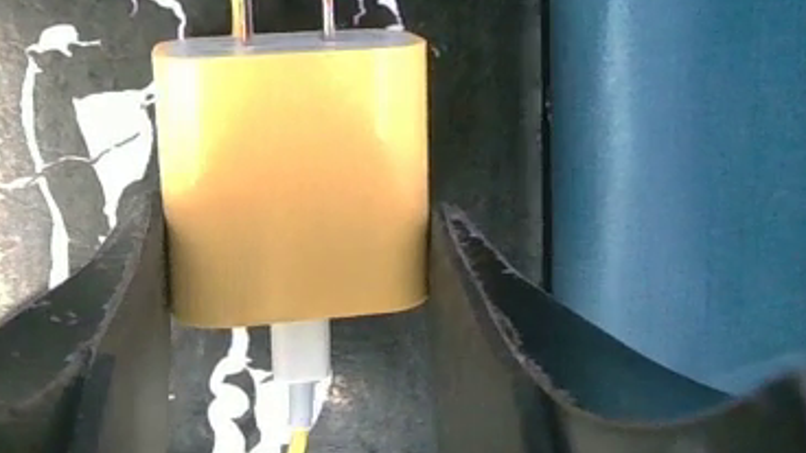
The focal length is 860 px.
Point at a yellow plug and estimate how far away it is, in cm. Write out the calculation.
Pixel: (292, 134)
Edge pixels: (160, 160), (425, 155)
Size in the image = √((425 - 160)² + (160 - 155)²) = 265 px
True size ≈ 4.0 cm
Depth = focal length × true size / size in the image = 860 × 4.0 / 265 = 13.0 cm
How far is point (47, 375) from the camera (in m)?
0.078
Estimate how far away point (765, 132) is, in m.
0.149
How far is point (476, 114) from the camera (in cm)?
15.6
